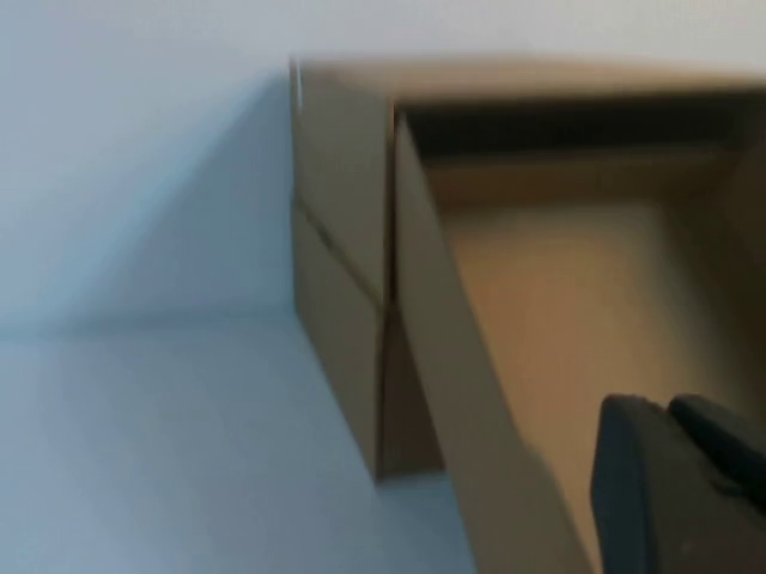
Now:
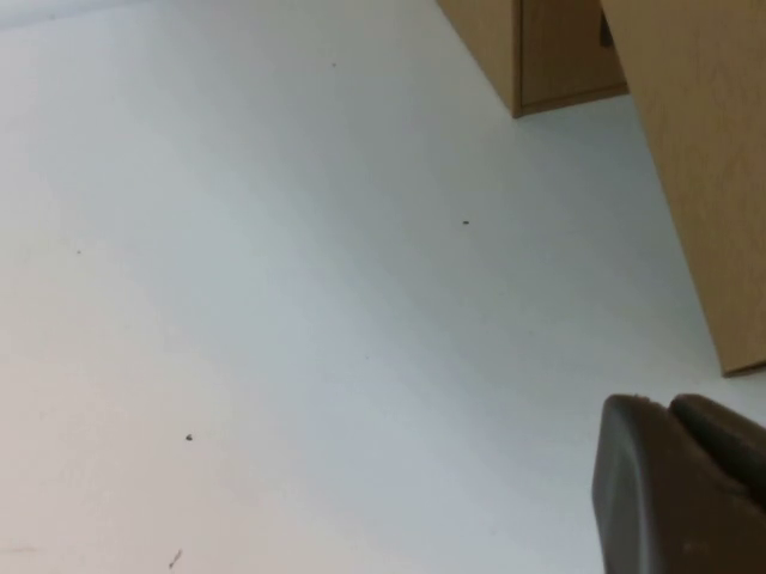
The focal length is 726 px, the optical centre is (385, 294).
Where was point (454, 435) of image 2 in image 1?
out of view
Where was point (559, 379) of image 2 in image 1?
out of view
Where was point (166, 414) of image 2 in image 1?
out of view
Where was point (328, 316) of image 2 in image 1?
out of view
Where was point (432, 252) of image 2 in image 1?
out of view
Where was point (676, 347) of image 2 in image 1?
out of view
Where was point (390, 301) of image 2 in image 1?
out of view
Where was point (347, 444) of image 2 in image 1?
out of view
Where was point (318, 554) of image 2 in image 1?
out of view
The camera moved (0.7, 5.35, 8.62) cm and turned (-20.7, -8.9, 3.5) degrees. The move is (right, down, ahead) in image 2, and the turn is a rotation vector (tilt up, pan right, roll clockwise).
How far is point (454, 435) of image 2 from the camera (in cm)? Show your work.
Match in image 1: out of view, so can't triangulate
Depth by eye ≈ 25.2 cm
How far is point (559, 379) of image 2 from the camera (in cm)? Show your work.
Match in image 1: out of view, so can't triangulate
Depth by eye ≈ 26.4 cm
